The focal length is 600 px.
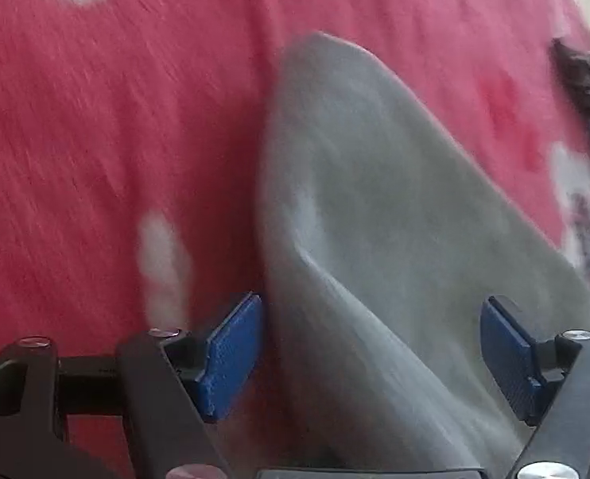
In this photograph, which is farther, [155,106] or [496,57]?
[496,57]

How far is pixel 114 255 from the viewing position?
17.1 cm

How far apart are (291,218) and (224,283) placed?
1.36 inches

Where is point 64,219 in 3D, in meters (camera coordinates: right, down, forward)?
(-0.066, -0.004, 0.160)

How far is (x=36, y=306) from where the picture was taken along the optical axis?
0.490 ft

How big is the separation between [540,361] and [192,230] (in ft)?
0.409

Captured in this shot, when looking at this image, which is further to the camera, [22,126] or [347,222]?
[347,222]

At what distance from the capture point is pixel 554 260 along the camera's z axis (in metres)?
0.359

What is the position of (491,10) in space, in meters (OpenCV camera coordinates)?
(0.183, -0.215, 0.505)

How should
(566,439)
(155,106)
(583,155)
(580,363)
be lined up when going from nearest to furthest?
(566,439) → (580,363) → (155,106) → (583,155)

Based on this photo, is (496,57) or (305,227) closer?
(305,227)

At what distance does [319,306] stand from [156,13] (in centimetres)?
11.9

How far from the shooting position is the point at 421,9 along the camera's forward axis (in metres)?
0.368

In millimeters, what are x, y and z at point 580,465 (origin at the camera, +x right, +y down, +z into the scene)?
(33, 29, 63)

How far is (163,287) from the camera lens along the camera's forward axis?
0.181 meters

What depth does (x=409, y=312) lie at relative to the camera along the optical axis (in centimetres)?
25.2

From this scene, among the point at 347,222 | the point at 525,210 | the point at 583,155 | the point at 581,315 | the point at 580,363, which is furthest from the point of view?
the point at 583,155

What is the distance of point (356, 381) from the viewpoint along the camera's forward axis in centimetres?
16.1

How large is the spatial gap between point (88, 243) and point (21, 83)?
51mm

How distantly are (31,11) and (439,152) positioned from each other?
18.7 centimetres

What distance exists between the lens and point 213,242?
20.0 centimetres

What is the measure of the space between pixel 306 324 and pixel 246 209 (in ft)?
0.211

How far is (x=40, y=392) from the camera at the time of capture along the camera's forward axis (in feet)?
0.276
